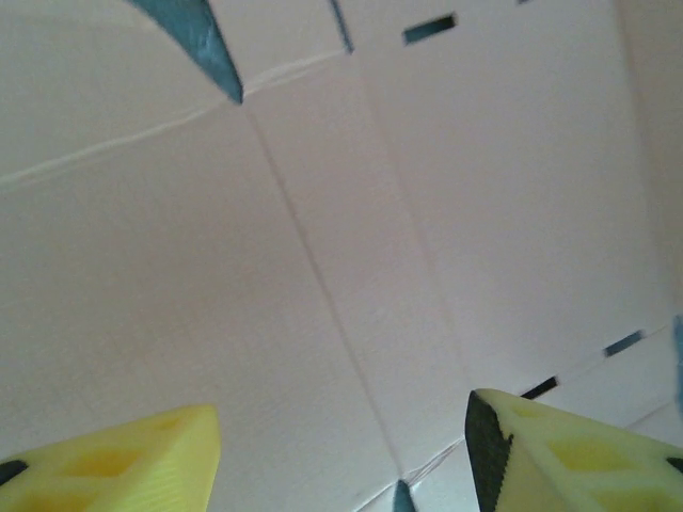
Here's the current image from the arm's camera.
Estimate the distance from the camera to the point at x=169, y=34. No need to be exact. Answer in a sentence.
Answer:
From the look of it, the point at x=169, y=34 is 11 cm from the camera.
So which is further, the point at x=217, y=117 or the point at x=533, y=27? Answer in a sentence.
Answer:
Between the point at x=217, y=117 and the point at x=533, y=27, the greater distance from the camera belongs to the point at x=533, y=27.
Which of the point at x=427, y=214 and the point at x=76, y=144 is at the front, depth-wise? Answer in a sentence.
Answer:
Measured from the camera, the closer of the point at x=427, y=214 and the point at x=76, y=144 is the point at x=76, y=144.
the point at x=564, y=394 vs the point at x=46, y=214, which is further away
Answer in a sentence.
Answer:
Of the point at x=564, y=394 and the point at x=46, y=214, the more distant from the viewpoint is the point at x=564, y=394.
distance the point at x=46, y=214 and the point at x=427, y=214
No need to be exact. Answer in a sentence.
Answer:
As the crow flies, the point at x=46, y=214 to the point at x=427, y=214 is 12 cm.
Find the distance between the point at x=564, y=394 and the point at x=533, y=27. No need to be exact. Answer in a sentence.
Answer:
The segment joining the point at x=564, y=394 and the point at x=533, y=27 has a length of 16 cm.
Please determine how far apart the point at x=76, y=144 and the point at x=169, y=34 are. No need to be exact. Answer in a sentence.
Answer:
The actual distance between the point at x=76, y=144 and the point at x=169, y=34 is close to 4 cm.
